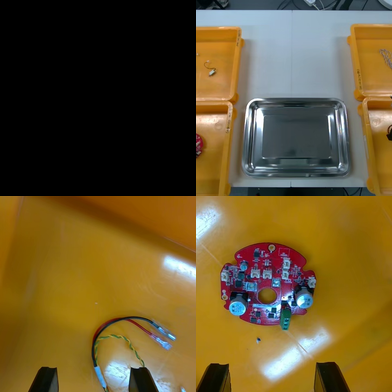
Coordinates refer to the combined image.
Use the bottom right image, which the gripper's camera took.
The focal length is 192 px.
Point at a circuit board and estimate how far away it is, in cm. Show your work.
Position in the image: (267, 284)
Endpoints: (220, 275), (313, 293)
Size in pixels = sqrt((313 - 220)^2 + (293 - 275)^2) = 95 px
Physical size ≈ 8.7 cm
Distance from the camera = focal length * physical size / size in pixels = 192 * 8.7 / 95 = 17.6 cm
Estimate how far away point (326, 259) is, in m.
0.189
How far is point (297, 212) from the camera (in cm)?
17.6
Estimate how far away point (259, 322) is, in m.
0.204
